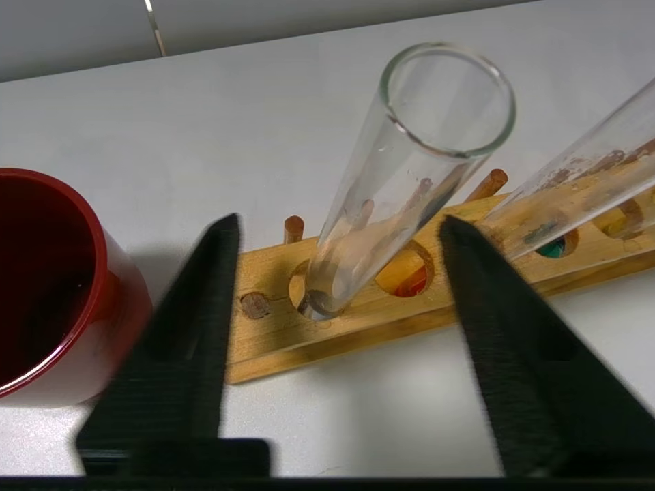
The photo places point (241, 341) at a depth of 0.141m.
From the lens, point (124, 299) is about 0.168m away.
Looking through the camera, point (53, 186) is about 0.150m away.
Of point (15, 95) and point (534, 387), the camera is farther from point (15, 95).
